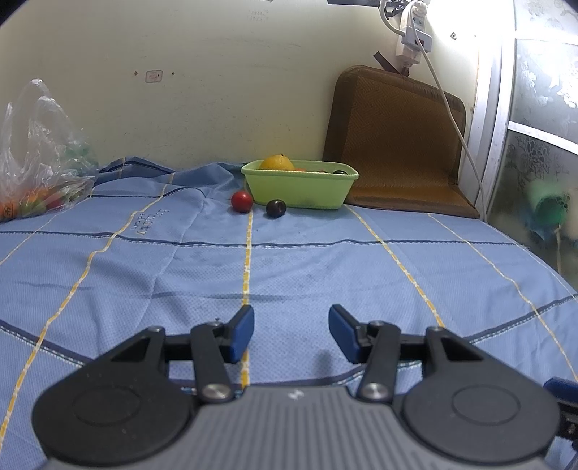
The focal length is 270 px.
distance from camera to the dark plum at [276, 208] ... 34 centimeters.
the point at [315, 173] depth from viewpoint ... 35 centimeters.
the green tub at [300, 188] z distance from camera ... 37 centimeters.
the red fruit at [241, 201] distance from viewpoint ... 34 centimeters.
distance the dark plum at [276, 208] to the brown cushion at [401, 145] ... 35 centimeters.
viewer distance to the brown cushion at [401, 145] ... 52 centimeters.
